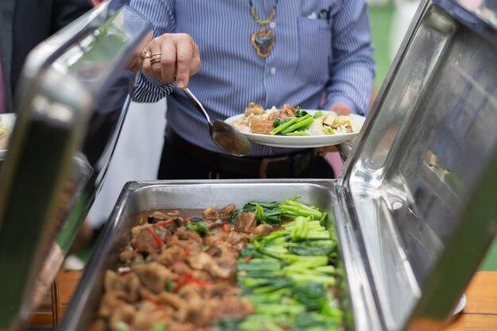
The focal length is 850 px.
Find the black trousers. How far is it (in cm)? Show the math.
Position in the image: (236, 167)
Edges: (161, 159), (333, 171)
Span in the image = sqrt((333 - 161)^2 + (171 - 159)^2) = 172 px
Actual span ≈ 37.1 cm
Distance from the camera = focal length * actual span / span in the image = 850 * 37.1 / 172 = 183.3 cm
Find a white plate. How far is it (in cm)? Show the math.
Position in the image: (301, 138)
Edges: (226, 122), (358, 133)
Span in the image = sqrt((358 - 226)^2 + (133 - 122)^2) = 132 px
Actual span ≈ 24.1 cm
Distance from the camera = focal length * actual span / span in the image = 850 * 24.1 / 132 = 155.2 cm
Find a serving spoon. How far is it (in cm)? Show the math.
Position in the image: (222, 132)
Edges: (182, 89), (245, 155)
Span in the image = sqrt((245 - 182)^2 + (155 - 89)^2) = 91 px
Actual span ≈ 17.2 cm
Distance from the camera = focal length * actual span / span in the image = 850 * 17.2 / 91 = 160.7 cm
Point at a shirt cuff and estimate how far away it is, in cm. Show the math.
Position in the image: (340, 100)
Edges: (326, 101), (356, 107)
Span in the image = sqrt((356 - 326)^2 + (107 - 101)^2) = 31 px
Actual span ≈ 6.9 cm
Distance from the camera = focal length * actual span / span in the image = 850 * 6.9 / 31 = 189.2 cm
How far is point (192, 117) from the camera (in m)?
1.797
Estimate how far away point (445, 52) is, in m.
1.322
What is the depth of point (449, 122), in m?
1.265
